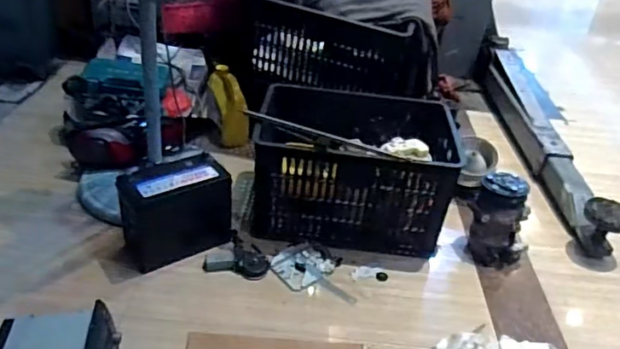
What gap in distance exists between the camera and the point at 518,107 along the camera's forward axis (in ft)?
6.508

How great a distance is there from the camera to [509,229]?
1345 mm

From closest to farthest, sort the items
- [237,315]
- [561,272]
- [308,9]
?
[237,315] < [561,272] < [308,9]

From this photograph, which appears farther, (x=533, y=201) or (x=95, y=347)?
(x=533, y=201)

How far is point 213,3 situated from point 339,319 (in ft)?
4.474

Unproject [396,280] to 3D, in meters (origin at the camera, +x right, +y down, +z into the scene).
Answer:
(0.213, 0.259, 1.302)

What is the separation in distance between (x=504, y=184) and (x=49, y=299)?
109.7cm

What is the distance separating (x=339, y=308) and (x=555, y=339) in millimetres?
480

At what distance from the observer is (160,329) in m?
1.118

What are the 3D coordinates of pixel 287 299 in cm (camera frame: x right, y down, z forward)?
(-5.1, 28.7, 121.5)

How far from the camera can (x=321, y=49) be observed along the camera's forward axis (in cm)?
163.4

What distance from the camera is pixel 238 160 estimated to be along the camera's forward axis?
1816mm

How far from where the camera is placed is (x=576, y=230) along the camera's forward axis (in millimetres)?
1492

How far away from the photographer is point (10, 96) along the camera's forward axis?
2.024 metres

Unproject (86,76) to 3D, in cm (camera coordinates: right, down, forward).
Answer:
(-69.0, -30.3, 164.3)

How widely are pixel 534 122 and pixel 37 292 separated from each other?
1.613m

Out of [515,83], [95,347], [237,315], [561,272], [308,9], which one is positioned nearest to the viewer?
[95,347]

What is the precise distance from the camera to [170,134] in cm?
178.9

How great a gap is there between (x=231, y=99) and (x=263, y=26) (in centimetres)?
25.3

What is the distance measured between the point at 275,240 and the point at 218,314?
0.268 meters

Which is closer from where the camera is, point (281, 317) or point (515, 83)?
point (281, 317)

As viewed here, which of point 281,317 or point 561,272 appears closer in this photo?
point 281,317

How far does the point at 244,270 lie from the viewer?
126.4 cm
